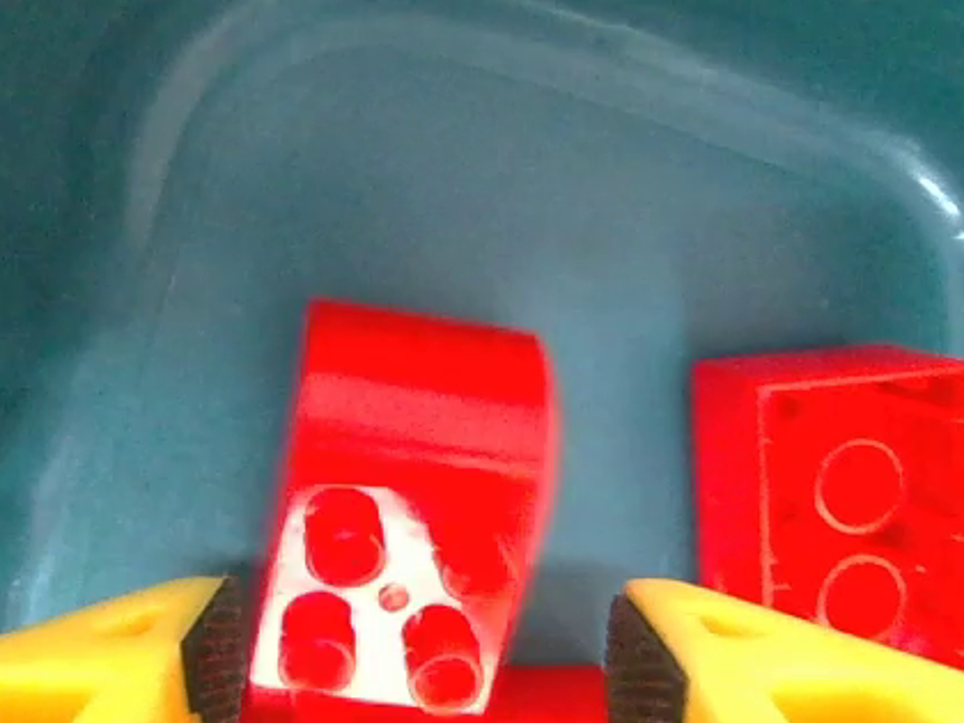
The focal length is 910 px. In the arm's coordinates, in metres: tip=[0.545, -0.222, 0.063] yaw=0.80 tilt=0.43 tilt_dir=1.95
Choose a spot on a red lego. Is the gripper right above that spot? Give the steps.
Red lego: pixel (834, 455)
Where the gripper would land: (401, 563)
Error right in the image ≈ 0.057 m
Error up in the image ≈ 0.010 m
Image right, in the arm's axes = (cos(yaw), sin(yaw)) = (cos(0.80), sin(0.80)) = (0.697, 0.717)
Image up, in the arm's axes = (-sin(yaw), cos(yaw)) = (-0.717, 0.697)
Move = error right × image right + error up × image up = 0.057 × (0.697, 0.717) + 0.010 × (-0.717, 0.697) = (0.033, 0.048) m
Target = tip + move = (0.545, -0.222) + (0.033, 0.048) = (0.578, -0.174) m
Length of the move = √(0.033² + 0.048²) = 0.058 m
Lined up (within 0.02 m)? 0.058 ≥ 0.02, so no
